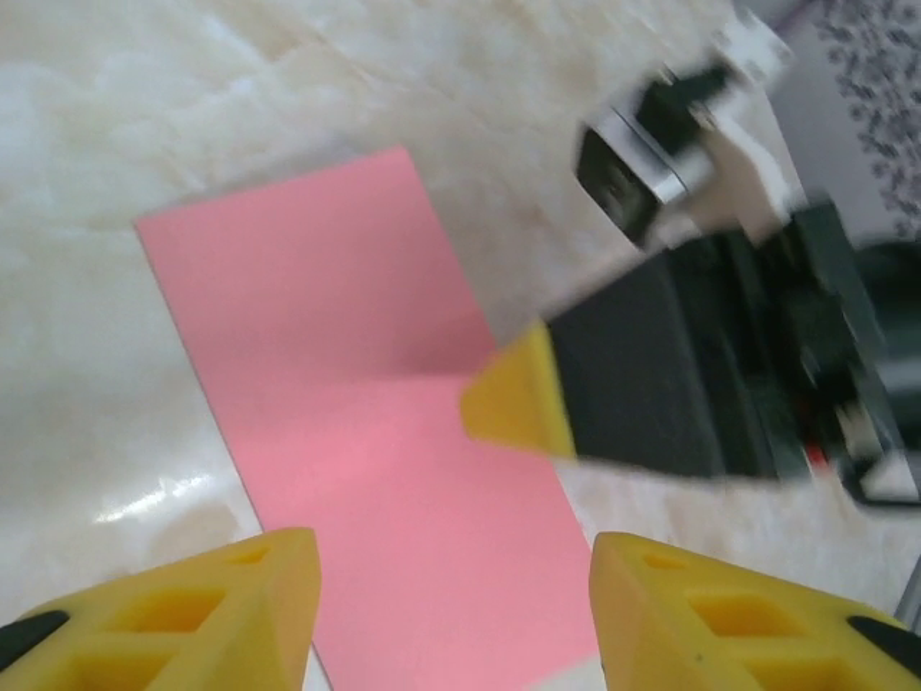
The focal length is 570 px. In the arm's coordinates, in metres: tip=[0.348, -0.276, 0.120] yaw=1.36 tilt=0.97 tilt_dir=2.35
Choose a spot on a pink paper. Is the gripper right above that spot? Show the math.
Pink paper: pixel (331, 323)
Going straight down, the gripper lands at: (237, 542)
Error right in the image ≈ 0.024 m
Error up in the image ≈ 0.077 m
Image right, in the arm's axes = (cos(yaw), sin(yaw)) = (cos(1.36), sin(1.36)) = (0.209, 0.978)
Image up, in the arm's axes = (-sin(yaw), cos(yaw)) = (-0.978, 0.209)
Move = error right · image right + error up · image up = 0.024 · (0.209, 0.978) + 0.077 · (-0.978, 0.209) = (-0.070, 0.040) m
Goal = tip + move = (0.348, -0.276) + (-0.070, 0.040) = (0.278, -0.236) m
Length of the move = √((-0.070)² + 0.040²) = 0.081 m
Lined up (within 0.02 m)? 0.081 ≥ 0.02, so no
